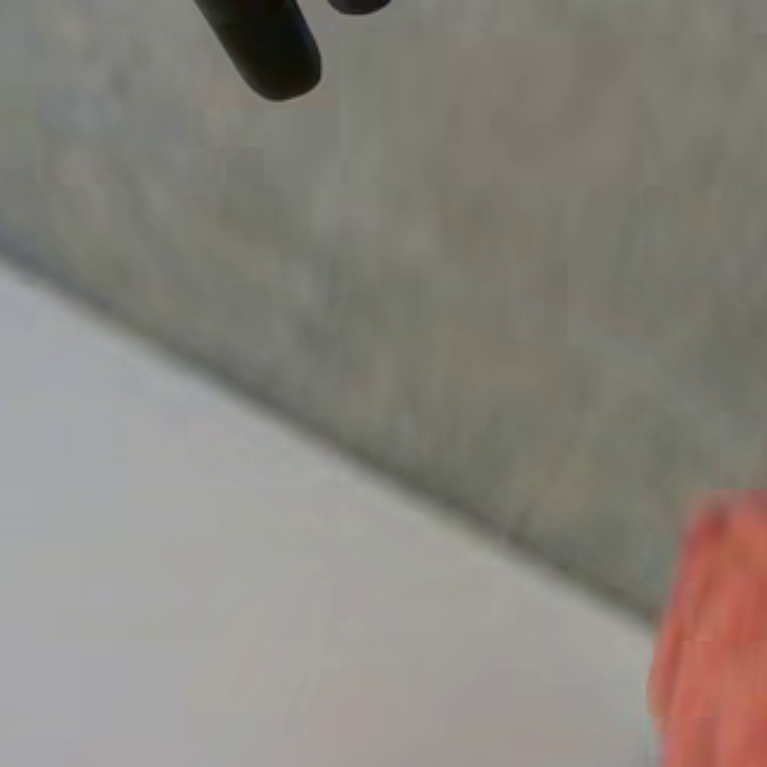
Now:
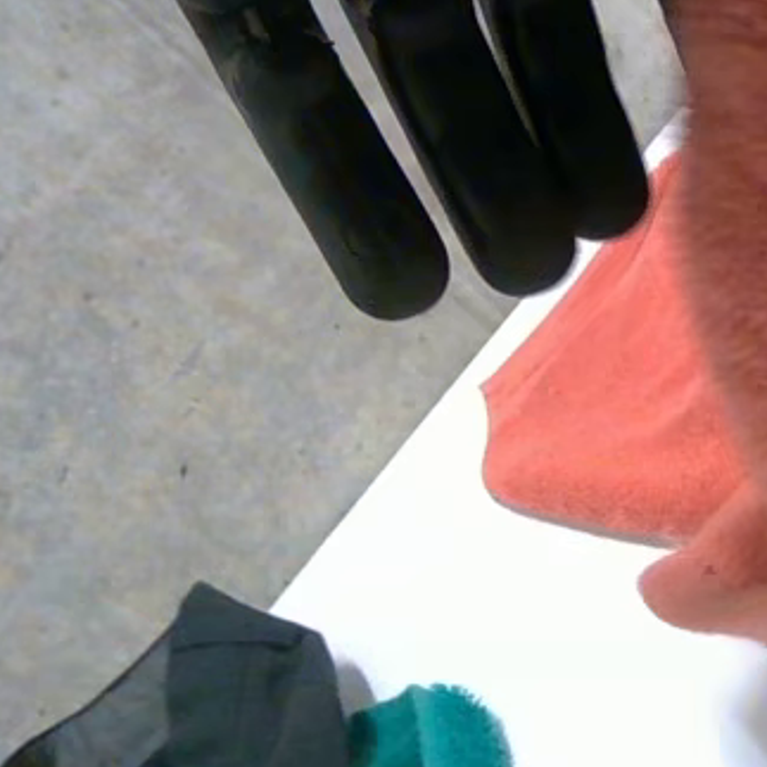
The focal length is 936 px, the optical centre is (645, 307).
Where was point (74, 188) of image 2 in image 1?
out of view
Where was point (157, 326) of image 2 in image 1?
out of view
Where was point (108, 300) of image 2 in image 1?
out of view
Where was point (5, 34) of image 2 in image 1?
out of view
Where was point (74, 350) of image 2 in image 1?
out of view
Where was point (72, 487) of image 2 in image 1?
out of view
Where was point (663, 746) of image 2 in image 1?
out of view
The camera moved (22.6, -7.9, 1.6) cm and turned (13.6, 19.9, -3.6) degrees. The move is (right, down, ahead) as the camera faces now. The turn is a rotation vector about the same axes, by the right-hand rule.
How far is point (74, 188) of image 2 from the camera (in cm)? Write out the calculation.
Same point in image 1: out of view, so can't triangulate
Depth by eye ~ 55.9 cm
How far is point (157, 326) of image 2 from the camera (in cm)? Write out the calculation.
Same point in image 1: out of view, so can't triangulate
Depth by eye ~ 58.0 cm
